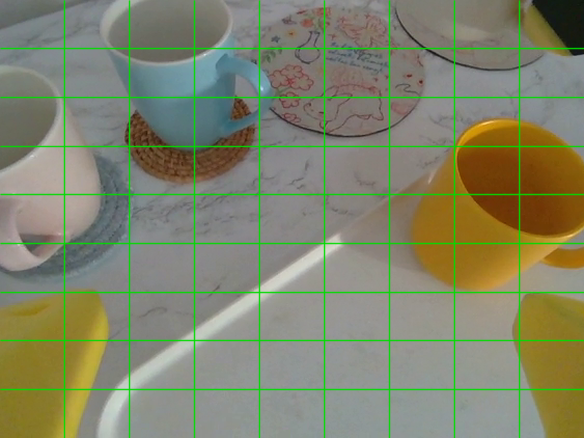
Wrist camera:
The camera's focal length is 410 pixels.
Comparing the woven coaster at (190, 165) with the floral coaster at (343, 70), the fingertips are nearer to the woven coaster.
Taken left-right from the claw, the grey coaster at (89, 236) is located 160mm to the left.
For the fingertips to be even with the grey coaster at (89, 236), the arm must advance 165mm.
